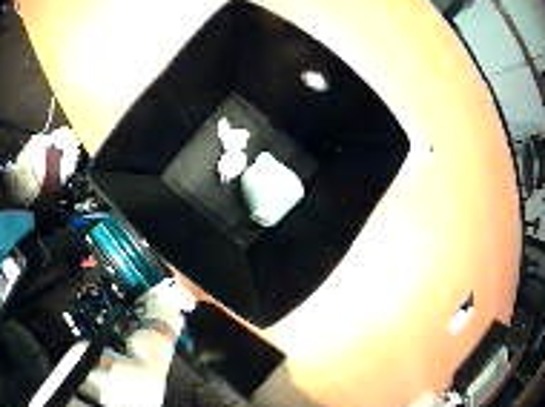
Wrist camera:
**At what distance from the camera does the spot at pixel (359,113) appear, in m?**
Along the camera's viewing axis, the spot at pixel (359,113) is 0.29 m out.

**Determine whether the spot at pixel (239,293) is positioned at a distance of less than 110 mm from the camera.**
No

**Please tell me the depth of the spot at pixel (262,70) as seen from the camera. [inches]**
The z-distance from the camera to the spot at pixel (262,70) is 13 in.

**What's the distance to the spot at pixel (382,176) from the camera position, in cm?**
The spot at pixel (382,176) sits 27 cm from the camera.

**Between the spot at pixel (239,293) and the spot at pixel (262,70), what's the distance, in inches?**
The straight-line distance between the spot at pixel (239,293) and the spot at pixel (262,70) is 14 in.

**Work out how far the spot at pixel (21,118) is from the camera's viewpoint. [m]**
In this image, the depth of the spot at pixel (21,118) is roughly 0.89 m.

